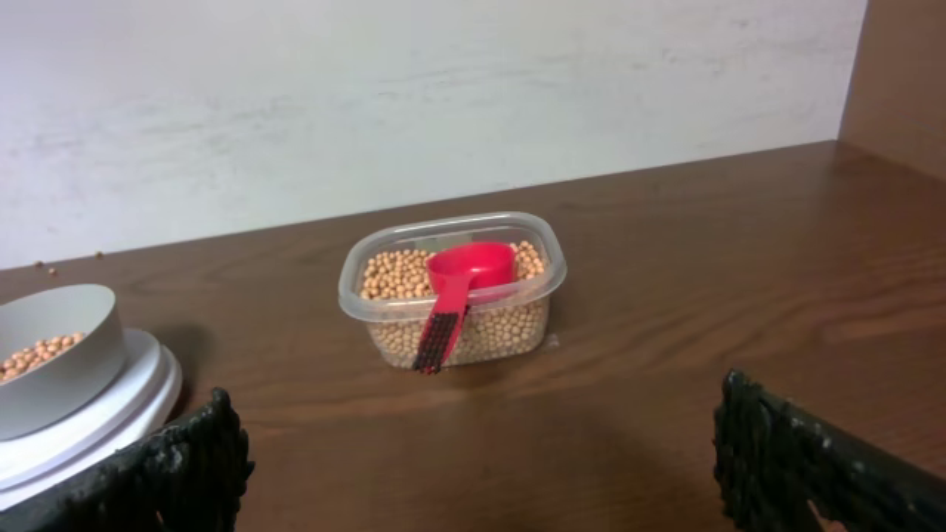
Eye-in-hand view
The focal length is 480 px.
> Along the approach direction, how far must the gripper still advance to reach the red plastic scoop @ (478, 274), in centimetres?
22.9
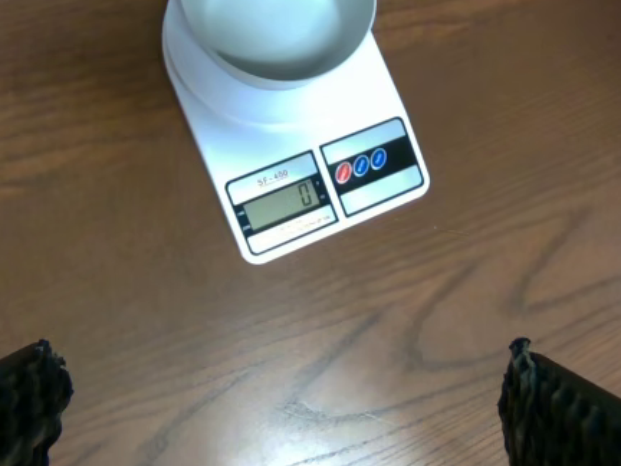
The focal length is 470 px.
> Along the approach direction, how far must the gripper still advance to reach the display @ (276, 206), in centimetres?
22.8
